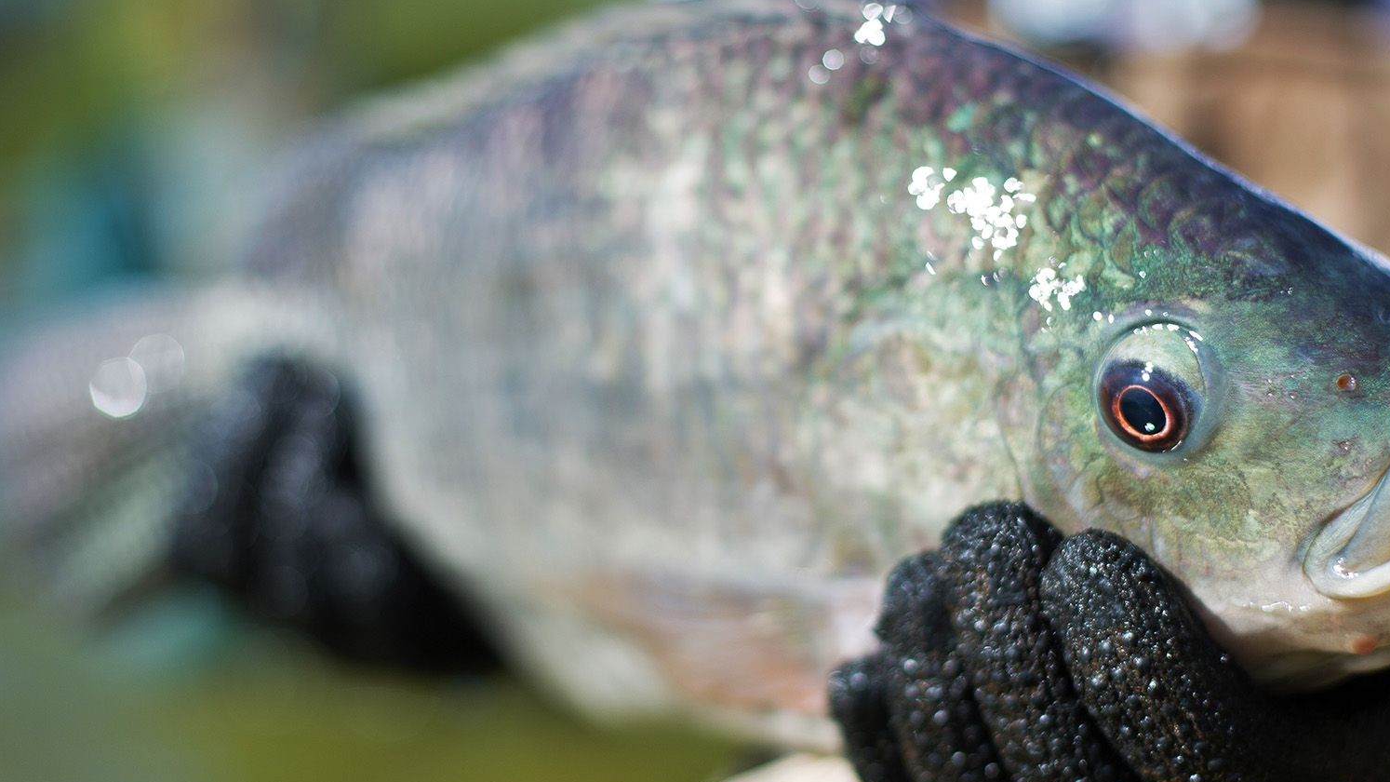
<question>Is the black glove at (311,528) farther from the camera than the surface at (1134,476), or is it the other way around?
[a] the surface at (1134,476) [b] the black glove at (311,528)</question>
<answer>b</answer>
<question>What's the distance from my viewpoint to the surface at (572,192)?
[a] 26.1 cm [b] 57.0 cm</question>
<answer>a</answer>
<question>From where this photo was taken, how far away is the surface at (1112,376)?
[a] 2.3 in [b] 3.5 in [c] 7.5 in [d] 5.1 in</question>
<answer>c</answer>
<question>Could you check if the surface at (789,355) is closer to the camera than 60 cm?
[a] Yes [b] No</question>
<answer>a</answer>
